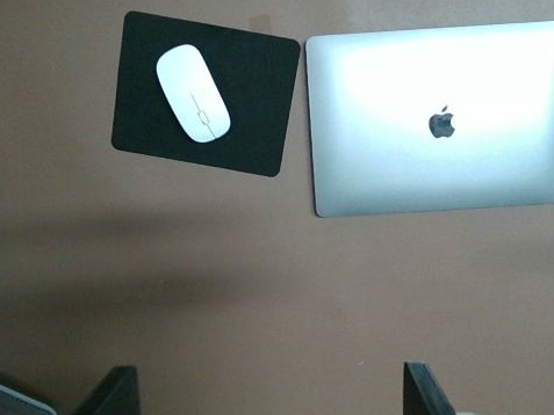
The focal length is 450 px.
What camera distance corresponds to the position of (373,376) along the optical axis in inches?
23.03

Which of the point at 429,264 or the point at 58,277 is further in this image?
the point at 58,277

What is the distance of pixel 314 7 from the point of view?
0.509 meters

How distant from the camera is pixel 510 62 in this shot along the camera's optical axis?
50.0cm

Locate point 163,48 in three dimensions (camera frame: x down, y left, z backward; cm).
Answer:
(-18.5, 13.2, -52.7)

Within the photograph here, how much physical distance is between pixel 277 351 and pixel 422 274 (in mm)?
212

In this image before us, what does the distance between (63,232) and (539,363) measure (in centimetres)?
63.5

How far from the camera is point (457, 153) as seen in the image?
52.3 cm

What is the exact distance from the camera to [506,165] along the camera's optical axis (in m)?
0.522

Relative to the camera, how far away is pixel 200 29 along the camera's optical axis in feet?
1.709

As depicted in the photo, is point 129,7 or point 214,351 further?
point 214,351

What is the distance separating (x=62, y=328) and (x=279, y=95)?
412mm

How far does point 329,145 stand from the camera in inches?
20.93

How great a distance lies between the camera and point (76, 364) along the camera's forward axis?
2.001ft

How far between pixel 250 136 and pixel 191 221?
130 mm

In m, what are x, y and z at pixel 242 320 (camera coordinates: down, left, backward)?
(0.146, 0.044, -0.583)

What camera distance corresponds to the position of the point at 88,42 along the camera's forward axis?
53.3 centimetres

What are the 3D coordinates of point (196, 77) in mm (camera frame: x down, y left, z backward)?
(-147, 90, -511)

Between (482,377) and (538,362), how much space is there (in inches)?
2.94

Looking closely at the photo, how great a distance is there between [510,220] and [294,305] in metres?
0.289
